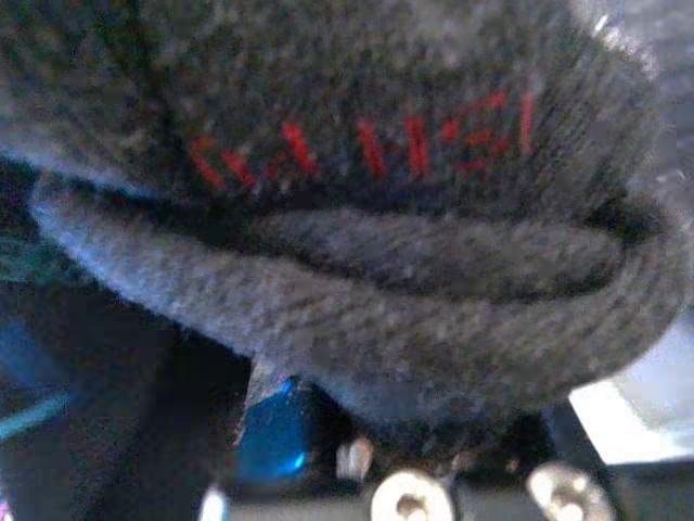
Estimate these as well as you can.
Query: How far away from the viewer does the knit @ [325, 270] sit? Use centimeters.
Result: 5.3 centimetres
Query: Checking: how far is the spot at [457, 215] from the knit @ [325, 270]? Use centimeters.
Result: 1.8 centimetres
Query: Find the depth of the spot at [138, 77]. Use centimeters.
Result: 5.0 centimetres
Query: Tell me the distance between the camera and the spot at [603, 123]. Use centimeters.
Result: 5.0 centimetres
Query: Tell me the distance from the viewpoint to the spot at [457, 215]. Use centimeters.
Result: 5.4 centimetres
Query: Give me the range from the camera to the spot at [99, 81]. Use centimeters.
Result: 4.9 centimetres
